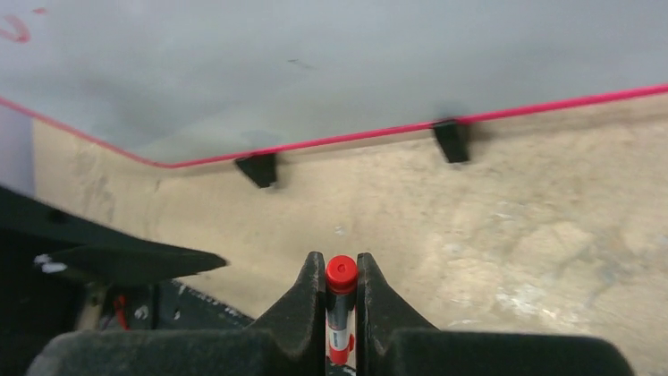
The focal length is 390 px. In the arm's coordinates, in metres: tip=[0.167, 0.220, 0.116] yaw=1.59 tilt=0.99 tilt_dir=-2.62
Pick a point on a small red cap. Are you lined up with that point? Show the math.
Small red cap: at (341, 266)
Going straight down, the gripper lands at: (446, 265)
Gap right in the picture: about 0.018 m (measured in the arm's xy plane; from this camera angle, the point appears left of the landing spot)
Gap up in the picture: about 0.012 m
Picture right, in the arm's axes = (cos(yaw), sin(yaw)) = (cos(1.59), sin(1.59)) = (-0.019, 1.000)
Picture up, in the arm's axes = (-sin(yaw), cos(yaw)) = (-1.000, -0.019)
Move = gap right * picture right + gap up * picture up = 0.018 * (-0.019, 1.000) + 0.012 * (-1.000, -0.019) = (-0.012, 0.018) m
Goal = tip + move = (0.167, 0.220) + (-0.012, 0.018) = (0.155, 0.238) m
Length of the move = sqrt((-0.012)^2 + 0.018^2) = 0.022 m
Lined up (within 0.02 m)? 0.022 >= 0.02, so no
